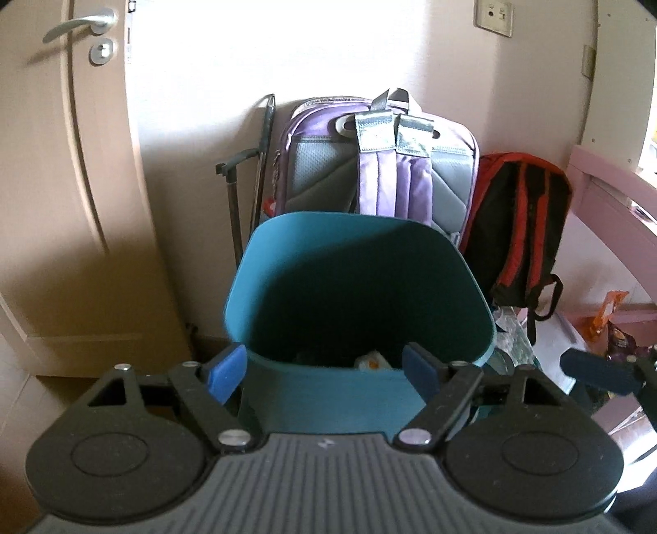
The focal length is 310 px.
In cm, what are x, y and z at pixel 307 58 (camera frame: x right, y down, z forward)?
(-3.2, -39.0, 45.9)

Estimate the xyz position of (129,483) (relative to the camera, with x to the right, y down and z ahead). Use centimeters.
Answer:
(-3.9, 4.1, 4.1)

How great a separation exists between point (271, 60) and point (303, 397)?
54.8 centimetres

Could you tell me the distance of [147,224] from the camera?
0.561m

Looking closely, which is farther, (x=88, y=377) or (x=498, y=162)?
(x=88, y=377)

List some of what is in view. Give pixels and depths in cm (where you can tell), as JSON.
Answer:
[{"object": "folded black stand", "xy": [234, 212], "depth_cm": 56.8}, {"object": "teal trash bin", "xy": [357, 394], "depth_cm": 19.9}, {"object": "closed wooden door", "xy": [62, 185]}, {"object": "black-and-red backpack", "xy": [522, 222], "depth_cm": 52.8}, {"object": "purple backpack", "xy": [386, 164], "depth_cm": 37.0}]

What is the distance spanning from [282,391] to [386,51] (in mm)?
559

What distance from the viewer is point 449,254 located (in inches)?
12.52

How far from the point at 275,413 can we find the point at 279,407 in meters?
0.015

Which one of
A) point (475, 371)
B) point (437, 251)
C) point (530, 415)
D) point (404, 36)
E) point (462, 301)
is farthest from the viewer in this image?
point (404, 36)

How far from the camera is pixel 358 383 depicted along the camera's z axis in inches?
7.47

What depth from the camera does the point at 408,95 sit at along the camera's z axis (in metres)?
0.333

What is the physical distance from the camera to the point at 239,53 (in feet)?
1.467

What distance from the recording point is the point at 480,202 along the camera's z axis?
1.737 ft

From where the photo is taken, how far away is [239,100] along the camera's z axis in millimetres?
507

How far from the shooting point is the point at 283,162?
39.2cm

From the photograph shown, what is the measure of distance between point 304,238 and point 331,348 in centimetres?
20.2

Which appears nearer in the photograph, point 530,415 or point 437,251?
point 530,415
